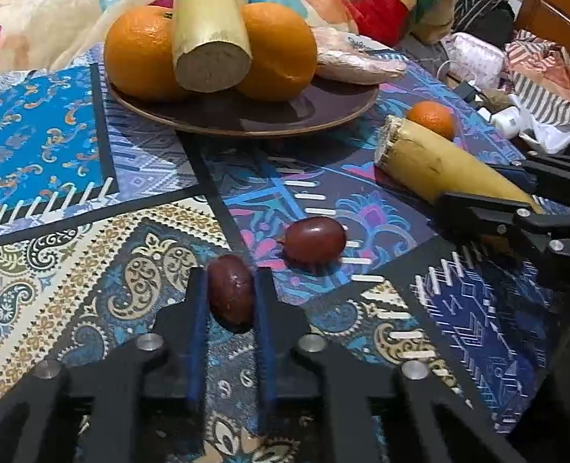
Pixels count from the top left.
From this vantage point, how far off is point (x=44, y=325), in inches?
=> The depth is 4.0 in.
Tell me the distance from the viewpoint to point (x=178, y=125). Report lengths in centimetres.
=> Roughly 15.5 cm.
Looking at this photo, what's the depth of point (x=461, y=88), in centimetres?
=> About 64.8 cm.
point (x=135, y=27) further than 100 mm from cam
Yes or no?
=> yes
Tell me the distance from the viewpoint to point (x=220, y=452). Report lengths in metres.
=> About 0.091 m from the camera.
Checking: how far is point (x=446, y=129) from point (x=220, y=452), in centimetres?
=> Somewhere around 21.3 cm.
